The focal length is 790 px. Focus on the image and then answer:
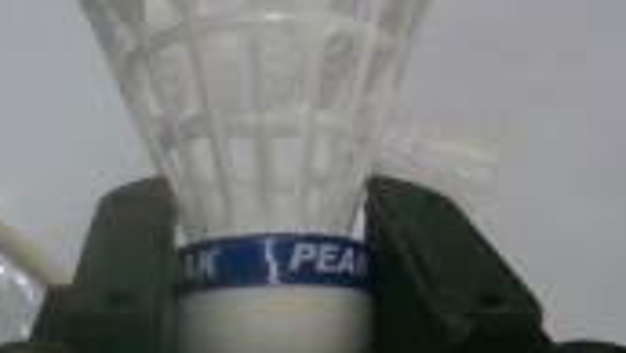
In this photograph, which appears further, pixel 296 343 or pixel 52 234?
pixel 52 234

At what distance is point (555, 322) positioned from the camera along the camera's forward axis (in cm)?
44.6

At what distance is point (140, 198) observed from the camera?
0.10 m

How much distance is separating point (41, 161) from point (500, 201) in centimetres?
25.6

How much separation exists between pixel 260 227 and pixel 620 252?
0.44m

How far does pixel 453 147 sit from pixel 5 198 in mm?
217

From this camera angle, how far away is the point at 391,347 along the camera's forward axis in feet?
0.30

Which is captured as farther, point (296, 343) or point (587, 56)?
point (587, 56)

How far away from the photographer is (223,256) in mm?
91

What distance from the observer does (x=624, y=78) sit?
0.55m

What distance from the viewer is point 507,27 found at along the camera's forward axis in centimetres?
52.6

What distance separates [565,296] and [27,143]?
30.0 cm

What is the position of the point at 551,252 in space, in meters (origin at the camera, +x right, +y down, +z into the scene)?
(0.131, 0.043, 0.466)

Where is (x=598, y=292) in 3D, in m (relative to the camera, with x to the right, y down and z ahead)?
(0.157, 0.066, 0.468)

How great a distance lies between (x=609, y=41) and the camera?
558 millimetres

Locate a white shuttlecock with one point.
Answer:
(260,70)

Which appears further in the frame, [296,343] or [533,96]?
[533,96]

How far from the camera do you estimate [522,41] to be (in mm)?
526
